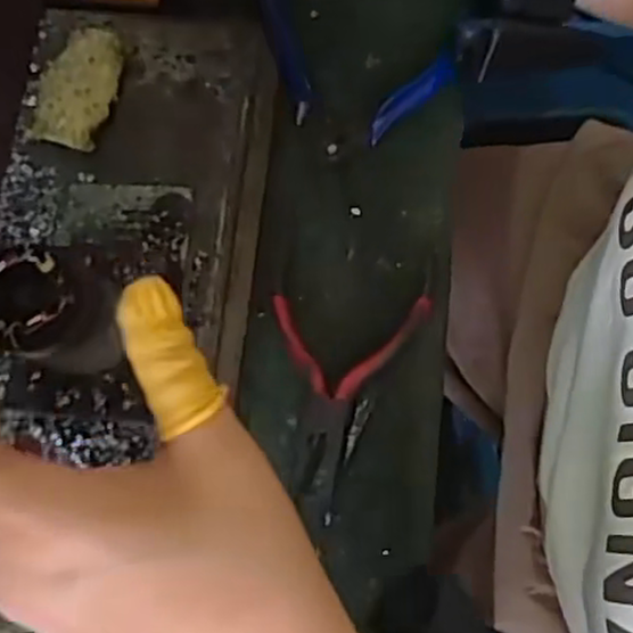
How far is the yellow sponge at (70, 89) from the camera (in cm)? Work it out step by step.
Edge pixels: (94, 26), (64, 147)
Real span parallel to the image plane ~ 5.1 cm
Apparent span = sqrt((94 - 64)**2 + (147 - 26)**2) = 125 px
Focal length ~ 820 px
Distance = focal length * real span / apparent span = 820 * 5.1 / 125 = 33.5 cm
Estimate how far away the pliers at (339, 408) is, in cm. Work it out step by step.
Edge pixels: (425, 294), (321, 524)
Real span parallel to the image plane ~ 10.8 cm
Apparent span = sqrt((425 - 321)**2 + (524 - 294)**2) = 252 px
Distance = focal length * real span / apparent span = 820 * 10.8 / 252 = 35.1 cm
